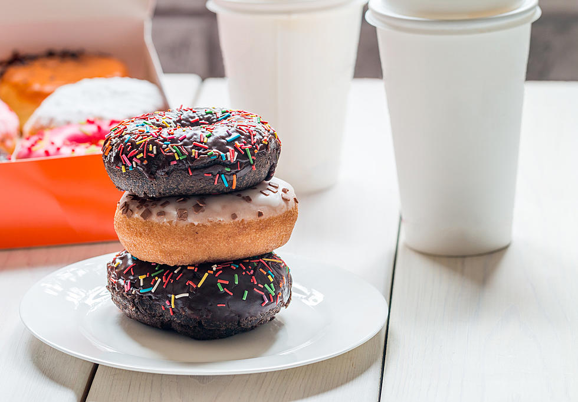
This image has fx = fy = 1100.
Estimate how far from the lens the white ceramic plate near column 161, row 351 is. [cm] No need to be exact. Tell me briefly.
The depth is 53 cm.

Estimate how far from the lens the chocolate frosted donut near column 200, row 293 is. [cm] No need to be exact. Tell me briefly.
The depth is 54 cm.

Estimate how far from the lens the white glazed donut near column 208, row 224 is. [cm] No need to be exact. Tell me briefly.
The depth is 53 cm.

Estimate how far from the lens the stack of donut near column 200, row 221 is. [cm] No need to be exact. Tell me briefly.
The depth is 53 cm.

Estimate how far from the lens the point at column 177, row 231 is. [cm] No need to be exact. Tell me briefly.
The depth is 53 cm.

